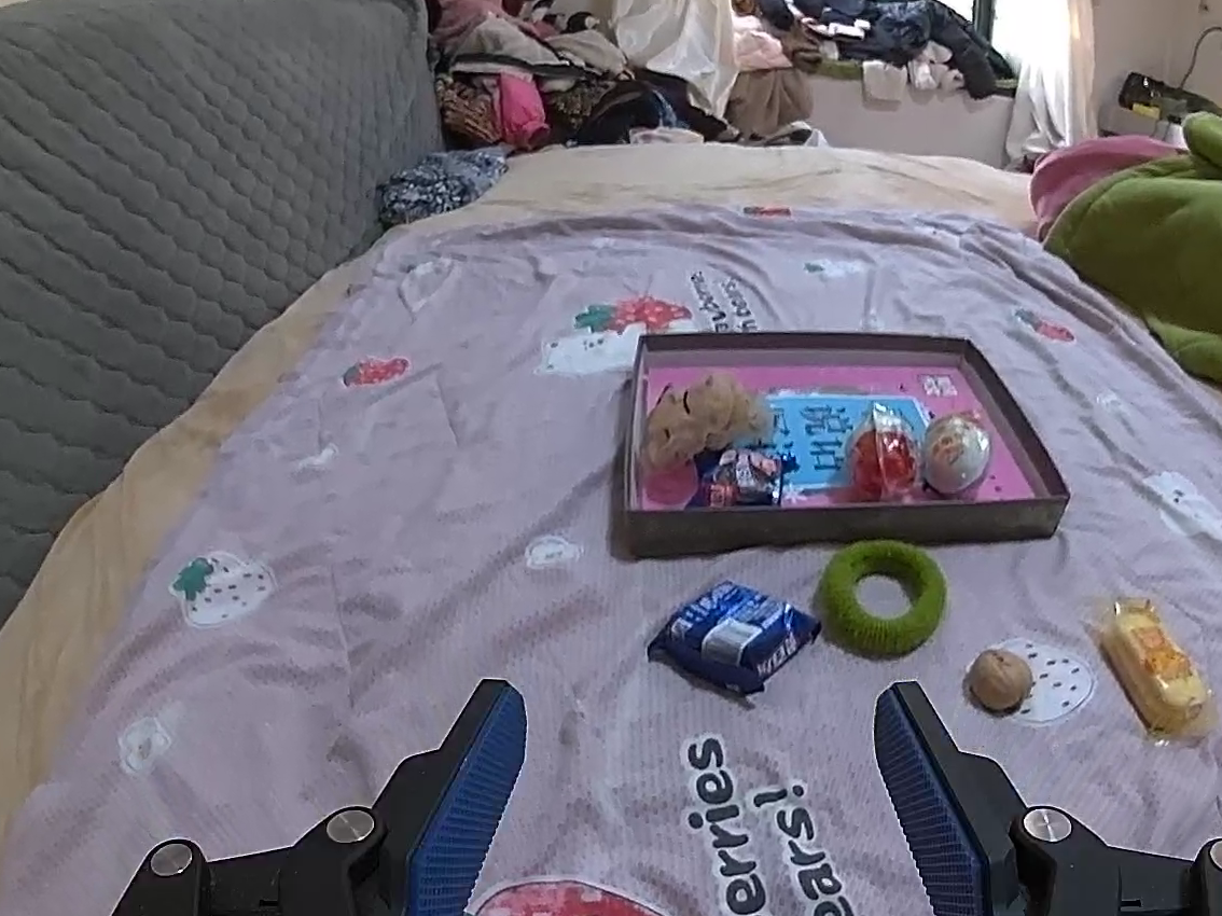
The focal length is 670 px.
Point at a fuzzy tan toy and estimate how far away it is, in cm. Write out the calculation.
Position in the image: (696, 425)
Opposite edges: (644, 439), (762, 398)
Size in pixels = sqrt((762 - 644)^2 + (439 - 398)^2) = 125 px
True size: about 8.4 cm
Distance = focal length * true size / size in pixels = 670 * 8.4 / 125 = 45.0 cm
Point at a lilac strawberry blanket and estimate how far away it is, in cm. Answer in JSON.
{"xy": [287, 643], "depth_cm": 33.5}
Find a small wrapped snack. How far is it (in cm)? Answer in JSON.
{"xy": [745, 476], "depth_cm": 42.4}
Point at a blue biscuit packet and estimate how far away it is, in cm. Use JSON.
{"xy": [734, 638], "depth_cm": 32.8}
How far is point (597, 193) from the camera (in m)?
1.126
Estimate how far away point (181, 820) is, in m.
0.233
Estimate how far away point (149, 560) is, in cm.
37.0
